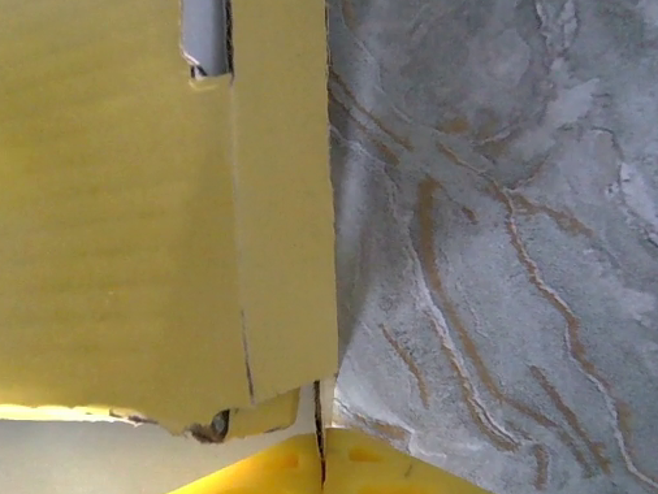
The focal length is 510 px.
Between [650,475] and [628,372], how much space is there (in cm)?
1.8

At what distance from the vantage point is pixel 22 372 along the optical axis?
65mm

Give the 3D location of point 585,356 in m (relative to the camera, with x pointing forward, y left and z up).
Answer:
(0.090, -0.046, -0.020)

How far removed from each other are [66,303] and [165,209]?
1.8cm

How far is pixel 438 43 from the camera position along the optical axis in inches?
3.77

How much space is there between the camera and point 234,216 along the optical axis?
60mm

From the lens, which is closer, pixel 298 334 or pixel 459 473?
pixel 298 334

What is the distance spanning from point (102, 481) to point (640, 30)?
5.61 inches

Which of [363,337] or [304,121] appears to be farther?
[363,337]

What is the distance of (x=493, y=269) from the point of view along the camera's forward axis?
0.094 m

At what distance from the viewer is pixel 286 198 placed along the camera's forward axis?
0.238 feet

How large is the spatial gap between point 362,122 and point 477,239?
0.032 meters

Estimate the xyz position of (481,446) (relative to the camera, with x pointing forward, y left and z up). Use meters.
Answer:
(0.095, -0.029, -0.038)

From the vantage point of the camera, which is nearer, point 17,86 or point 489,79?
point 17,86

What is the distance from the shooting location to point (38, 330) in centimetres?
6.5

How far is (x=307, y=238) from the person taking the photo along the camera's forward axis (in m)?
0.078

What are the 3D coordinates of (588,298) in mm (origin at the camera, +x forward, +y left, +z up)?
(90, -46, -9)

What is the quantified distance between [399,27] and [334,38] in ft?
0.042

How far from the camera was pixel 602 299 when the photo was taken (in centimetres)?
8.9

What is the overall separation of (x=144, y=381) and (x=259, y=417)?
18 millimetres

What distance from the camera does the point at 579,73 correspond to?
8.9cm
